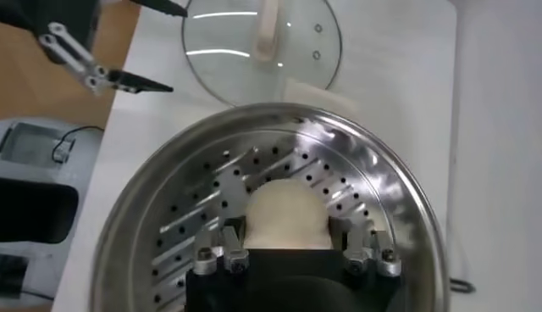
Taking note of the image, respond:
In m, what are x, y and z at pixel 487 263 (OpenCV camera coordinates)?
(0.375, 0.186, 0.484)

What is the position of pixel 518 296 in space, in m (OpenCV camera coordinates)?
(0.427, 0.242, 0.482)

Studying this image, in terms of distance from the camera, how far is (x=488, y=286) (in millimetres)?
476

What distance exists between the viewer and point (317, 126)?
27.6 centimetres

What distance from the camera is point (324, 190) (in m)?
0.314

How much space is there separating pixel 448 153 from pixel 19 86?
1470mm

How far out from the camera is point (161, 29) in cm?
47.0

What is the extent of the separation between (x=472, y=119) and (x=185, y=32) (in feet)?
1.750

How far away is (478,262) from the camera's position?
0.482 m

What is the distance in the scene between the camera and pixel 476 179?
499mm

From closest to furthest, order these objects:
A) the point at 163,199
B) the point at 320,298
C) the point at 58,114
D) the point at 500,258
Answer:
1. the point at 320,298
2. the point at 163,199
3. the point at 500,258
4. the point at 58,114

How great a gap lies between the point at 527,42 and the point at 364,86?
11.55 inches

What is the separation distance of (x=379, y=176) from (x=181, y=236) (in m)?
0.208

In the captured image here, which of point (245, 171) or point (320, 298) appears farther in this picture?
point (245, 171)

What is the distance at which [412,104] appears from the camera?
514mm

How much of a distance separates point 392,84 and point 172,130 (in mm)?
401

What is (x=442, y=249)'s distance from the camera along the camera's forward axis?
0.788 ft

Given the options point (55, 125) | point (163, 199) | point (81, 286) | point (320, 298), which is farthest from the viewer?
point (55, 125)

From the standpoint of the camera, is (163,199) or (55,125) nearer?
(163,199)

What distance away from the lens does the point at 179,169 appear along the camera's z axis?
0.907ft

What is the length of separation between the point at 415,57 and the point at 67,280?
27.01 inches

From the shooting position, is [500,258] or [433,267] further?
[500,258]

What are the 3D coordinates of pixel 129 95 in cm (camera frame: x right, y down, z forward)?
(-23.1, -9.9, 44.2)
